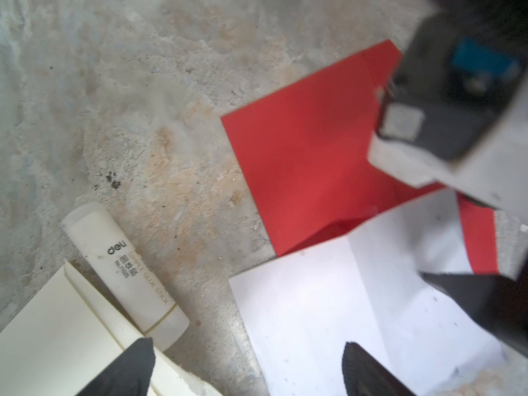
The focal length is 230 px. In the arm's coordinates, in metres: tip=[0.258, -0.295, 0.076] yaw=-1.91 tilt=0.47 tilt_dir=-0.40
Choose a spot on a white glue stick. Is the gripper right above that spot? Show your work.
White glue stick: at (126, 270)
Spot straight below the gripper: (242, 293)
Gap right in the image ~ -0.072 m
Gap up in the image ~ 0.021 m
Image right, in the arm's axes = (cos(yaw), sin(yaw)) = (cos(-1.91), sin(-1.91)) = (-0.333, -0.943)
Image up, in the arm's axes = (-sin(yaw), cos(yaw)) = (0.943, -0.333)
Move = gap right * image right + gap up * image up = -0.072 * (-0.333, -0.943) + 0.021 * (0.943, -0.333) = (0.044, 0.061) m
Goal = tip + move = (0.258, -0.295) + (0.044, 0.061) = (0.302, -0.234) m
Distance to move = sqrt(0.044**2 + 0.061**2) = 0.075 m
Lined up (within 0.02 m)? 0.075 >= 0.02, so no
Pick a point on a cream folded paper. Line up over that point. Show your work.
Cream folded paper: at (38, 337)
Spot straight below the gripper: (242, 293)
Gap right in the image ~ -0.143 m
Gap up in the image ~ -0.027 m
Image right, in the arm's axes = (cos(yaw), sin(yaw)) = (cos(-1.91), sin(-1.91)) = (-0.333, -0.943)
Image up, in the arm's axes = (-sin(yaw), cos(yaw)) = (0.943, -0.333)
Move = gap right * image right + gap up * image up = -0.143 * (-0.333, -0.943) + (-0.027) * (0.943, -0.333) = (0.022, 0.144) m
Goal = tip + move = (0.258, -0.295) + (0.022, 0.144) = (0.280, -0.151) m
Distance to move = sqrt(0.022**2 + 0.144**2) = 0.146 m
Lined up to begin with (within 0.02 m)? 0.146 >= 0.02, so no
